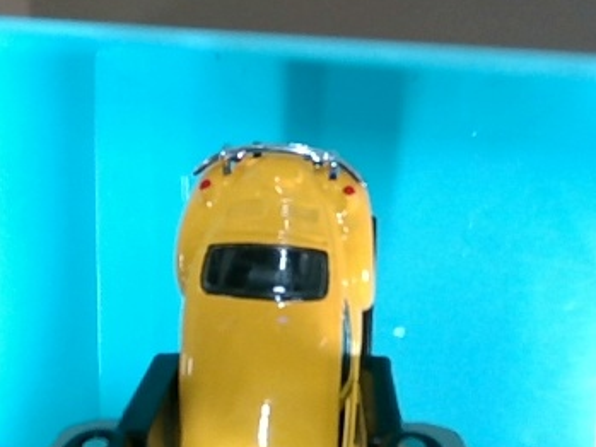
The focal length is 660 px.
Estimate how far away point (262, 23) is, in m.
0.272
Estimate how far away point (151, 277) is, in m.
0.315
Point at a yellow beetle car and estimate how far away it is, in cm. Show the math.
Position in the image: (277, 224)
Endpoints: (181, 352), (362, 352)
Apparent size = 362 - 181 = 181 px
True size: about 3.9 cm
Distance from the camera = focal length * true size / apparent size = 660 * 3.9 / 181 = 14.2 cm
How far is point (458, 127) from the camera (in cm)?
25.3
